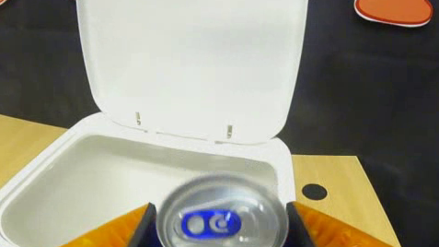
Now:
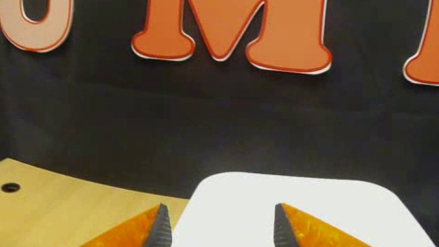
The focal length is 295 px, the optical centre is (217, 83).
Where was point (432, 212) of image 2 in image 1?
[401, 171]
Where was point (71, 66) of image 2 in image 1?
[21, 16]
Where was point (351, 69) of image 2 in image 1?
hidden
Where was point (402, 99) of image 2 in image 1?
[357, 39]
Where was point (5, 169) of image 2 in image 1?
out of view
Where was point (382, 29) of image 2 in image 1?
out of view
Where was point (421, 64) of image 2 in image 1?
out of view
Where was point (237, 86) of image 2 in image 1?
hidden
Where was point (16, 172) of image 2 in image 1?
out of view
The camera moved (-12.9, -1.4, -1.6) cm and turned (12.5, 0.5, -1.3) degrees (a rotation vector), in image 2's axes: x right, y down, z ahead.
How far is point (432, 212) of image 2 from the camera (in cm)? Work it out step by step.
Same point in image 1: (401, 171)
Lens distortion: too large to triangulate
Depth ≈ 59.1 cm
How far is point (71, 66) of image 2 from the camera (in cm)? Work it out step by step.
Same point in image 1: (21, 16)
Lens distortion: too large to triangulate
Depth ≈ 59.1 cm
